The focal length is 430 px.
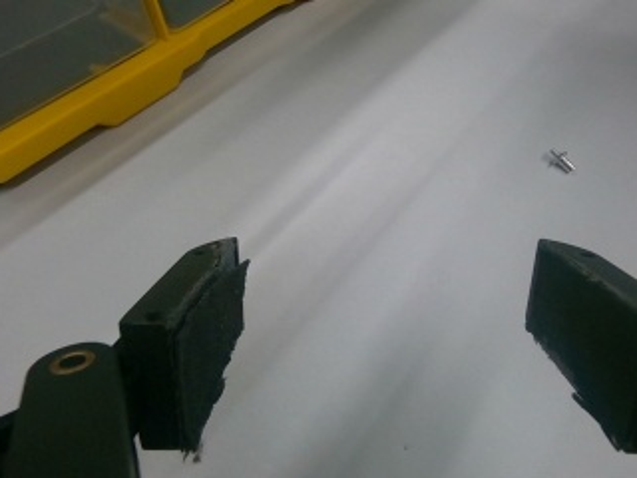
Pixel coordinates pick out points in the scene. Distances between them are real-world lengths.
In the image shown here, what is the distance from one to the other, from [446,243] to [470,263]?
16mm

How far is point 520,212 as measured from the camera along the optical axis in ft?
0.73

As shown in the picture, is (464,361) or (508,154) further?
(508,154)

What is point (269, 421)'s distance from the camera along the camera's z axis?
17.3 centimetres

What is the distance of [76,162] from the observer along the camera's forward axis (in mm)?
262

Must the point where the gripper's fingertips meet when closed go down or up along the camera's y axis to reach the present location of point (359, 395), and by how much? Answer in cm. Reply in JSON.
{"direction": "down", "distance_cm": 5.7}

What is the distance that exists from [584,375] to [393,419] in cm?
10.4

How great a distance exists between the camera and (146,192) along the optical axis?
0.807ft

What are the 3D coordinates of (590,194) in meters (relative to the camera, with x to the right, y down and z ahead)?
(0.150, -0.025, 0.228)

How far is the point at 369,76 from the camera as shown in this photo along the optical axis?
29.5cm

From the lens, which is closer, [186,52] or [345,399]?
[345,399]

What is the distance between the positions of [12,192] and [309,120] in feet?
0.56

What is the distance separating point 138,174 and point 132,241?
0.156 feet

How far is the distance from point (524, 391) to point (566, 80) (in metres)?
0.22

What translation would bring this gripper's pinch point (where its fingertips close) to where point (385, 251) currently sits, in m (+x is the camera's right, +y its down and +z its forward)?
(0.016, -0.001, 0.102)

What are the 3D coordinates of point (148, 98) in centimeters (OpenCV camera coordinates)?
(-10.8, -8.9, 28.2)

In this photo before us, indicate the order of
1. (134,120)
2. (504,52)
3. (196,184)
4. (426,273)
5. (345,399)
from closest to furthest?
(345,399), (426,273), (196,184), (134,120), (504,52)

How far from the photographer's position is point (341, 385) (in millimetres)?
180

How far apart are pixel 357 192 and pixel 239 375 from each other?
11.3 cm

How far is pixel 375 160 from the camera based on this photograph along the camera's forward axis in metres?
0.25

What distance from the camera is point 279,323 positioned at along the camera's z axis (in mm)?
197

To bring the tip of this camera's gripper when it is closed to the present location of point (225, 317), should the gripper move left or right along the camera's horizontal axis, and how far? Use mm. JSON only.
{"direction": "left", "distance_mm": 36}

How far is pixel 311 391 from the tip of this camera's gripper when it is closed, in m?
0.09

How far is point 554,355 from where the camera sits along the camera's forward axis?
89 mm

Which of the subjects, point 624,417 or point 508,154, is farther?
point 508,154

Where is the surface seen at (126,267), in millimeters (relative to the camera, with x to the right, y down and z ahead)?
(-94, 14, 219)

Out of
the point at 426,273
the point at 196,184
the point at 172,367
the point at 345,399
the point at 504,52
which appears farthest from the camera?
the point at 504,52
